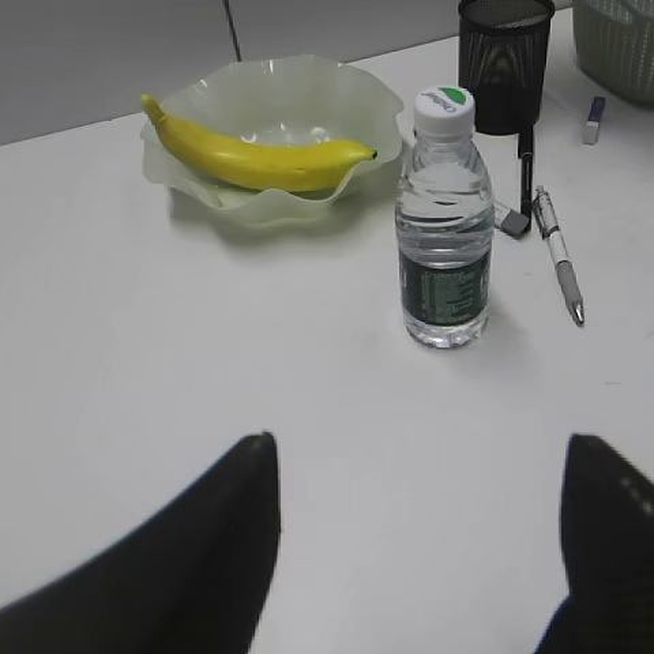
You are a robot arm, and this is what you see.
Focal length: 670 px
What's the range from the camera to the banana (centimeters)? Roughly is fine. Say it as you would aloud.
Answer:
Fifty-four centimetres.
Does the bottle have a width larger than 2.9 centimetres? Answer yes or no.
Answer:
Yes.
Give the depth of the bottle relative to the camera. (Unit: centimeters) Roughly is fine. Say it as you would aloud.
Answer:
Thirty-seven centimetres.
